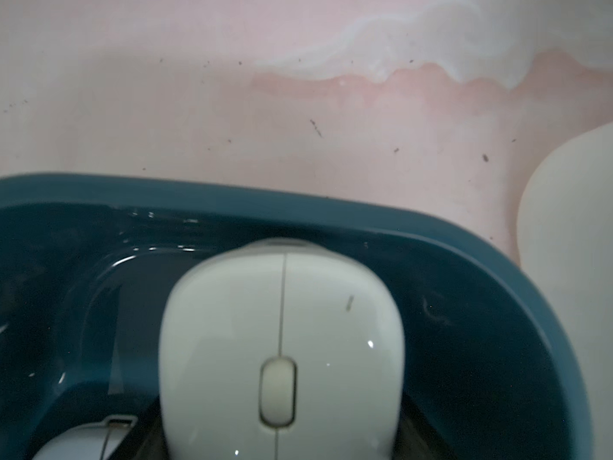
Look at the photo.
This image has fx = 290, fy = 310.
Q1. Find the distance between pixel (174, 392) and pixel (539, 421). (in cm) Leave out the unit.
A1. 8.3

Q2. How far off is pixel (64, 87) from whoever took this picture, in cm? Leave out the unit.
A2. 11.1

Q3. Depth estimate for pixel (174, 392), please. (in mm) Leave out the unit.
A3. 60

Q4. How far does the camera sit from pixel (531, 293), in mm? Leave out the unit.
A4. 66

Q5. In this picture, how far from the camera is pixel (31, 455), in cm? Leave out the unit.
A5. 9.5

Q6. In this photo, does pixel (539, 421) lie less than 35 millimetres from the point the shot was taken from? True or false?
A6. False

